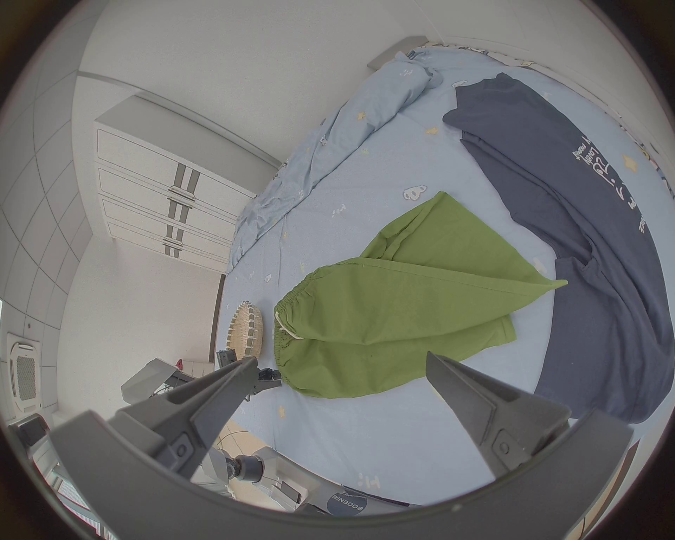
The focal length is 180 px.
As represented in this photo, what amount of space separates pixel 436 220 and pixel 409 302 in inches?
5.91

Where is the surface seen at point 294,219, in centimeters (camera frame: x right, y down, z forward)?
(-17.0, -20.4, 70.3)

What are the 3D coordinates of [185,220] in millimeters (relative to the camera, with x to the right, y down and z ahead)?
(-1434, -469, 1385)

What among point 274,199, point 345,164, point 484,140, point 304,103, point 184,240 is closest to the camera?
point 484,140

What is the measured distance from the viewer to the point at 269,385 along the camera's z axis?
403 mm

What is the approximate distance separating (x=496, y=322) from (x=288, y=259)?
592 mm

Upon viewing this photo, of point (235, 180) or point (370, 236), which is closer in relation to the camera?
point (370, 236)

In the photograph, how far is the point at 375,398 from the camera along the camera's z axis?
0.899ft

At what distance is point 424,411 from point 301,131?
1844 mm

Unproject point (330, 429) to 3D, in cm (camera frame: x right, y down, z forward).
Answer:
(-1.3, 33.2, 30.7)

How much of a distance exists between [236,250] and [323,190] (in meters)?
0.816

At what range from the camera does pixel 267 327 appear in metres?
0.599

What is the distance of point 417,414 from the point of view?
21.9cm

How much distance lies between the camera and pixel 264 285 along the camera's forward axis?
2.340 feet

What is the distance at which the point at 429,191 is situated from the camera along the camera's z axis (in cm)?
31.9

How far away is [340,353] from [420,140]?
528 mm

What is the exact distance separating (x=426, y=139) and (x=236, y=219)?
1618 mm

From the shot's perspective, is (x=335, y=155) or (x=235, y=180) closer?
(x=335, y=155)

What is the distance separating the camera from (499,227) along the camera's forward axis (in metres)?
0.216

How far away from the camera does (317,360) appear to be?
14.09 inches

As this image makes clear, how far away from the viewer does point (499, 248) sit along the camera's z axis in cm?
20.7

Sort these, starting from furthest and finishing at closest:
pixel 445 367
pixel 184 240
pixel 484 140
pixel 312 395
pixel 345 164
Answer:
pixel 184 240 > pixel 345 164 > pixel 312 395 > pixel 484 140 > pixel 445 367

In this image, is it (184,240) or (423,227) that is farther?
(184,240)
